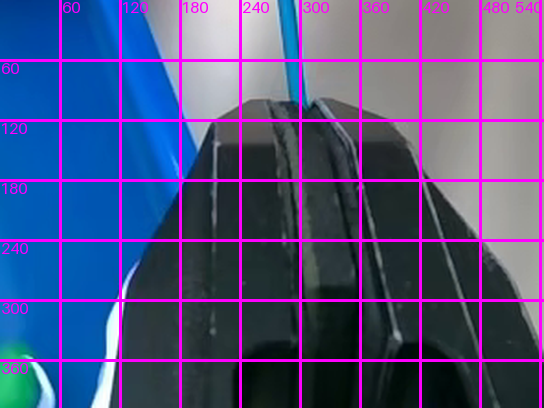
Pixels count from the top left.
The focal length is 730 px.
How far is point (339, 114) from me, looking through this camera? I'd say 0.08 meters.
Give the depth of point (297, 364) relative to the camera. Depth: 0.06 meters.
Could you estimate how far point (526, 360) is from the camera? It's roughly 0.06 meters from the lens.
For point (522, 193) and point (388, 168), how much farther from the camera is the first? Roughly 0.17 meters.
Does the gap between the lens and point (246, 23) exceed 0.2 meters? yes
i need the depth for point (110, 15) About 0.18 meters.
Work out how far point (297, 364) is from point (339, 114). ~0.03 meters
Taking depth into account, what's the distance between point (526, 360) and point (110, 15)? Estimated: 0.15 meters.
